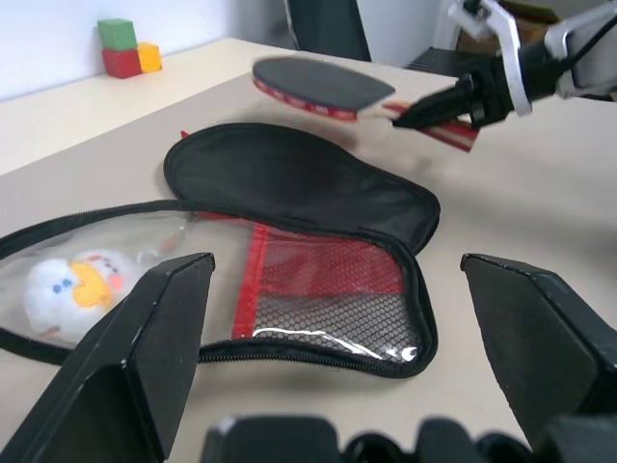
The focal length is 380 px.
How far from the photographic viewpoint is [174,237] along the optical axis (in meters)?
0.287

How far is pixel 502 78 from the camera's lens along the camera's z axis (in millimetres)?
306

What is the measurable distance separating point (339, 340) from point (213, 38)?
0.785 metres

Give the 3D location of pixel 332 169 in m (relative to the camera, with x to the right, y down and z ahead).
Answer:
(0.024, -0.064, 0.383)

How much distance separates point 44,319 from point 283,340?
12.6 cm

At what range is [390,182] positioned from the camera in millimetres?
367

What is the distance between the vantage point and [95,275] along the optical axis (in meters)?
0.215

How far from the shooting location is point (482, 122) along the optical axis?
332mm

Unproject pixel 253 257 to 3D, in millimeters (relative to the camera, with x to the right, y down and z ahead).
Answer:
(-37, 16, 250)

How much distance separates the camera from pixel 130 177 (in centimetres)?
35.5

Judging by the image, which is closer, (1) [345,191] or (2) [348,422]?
(2) [348,422]

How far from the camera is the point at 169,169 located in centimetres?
35.8

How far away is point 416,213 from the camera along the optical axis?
1.072ft

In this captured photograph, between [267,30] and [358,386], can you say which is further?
[267,30]

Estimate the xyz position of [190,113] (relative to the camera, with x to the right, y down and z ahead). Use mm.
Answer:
(-153, -155, 485)

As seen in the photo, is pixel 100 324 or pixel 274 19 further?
pixel 274 19

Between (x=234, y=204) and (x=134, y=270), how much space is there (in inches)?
4.19

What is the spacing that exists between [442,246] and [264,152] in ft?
0.667

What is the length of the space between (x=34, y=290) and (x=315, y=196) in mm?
218

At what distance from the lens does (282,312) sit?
0.715ft

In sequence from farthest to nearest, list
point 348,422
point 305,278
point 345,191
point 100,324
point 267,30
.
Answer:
point 267,30 → point 345,191 → point 305,278 → point 348,422 → point 100,324

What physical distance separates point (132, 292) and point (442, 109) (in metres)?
0.333

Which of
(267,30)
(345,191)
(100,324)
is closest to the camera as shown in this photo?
(100,324)
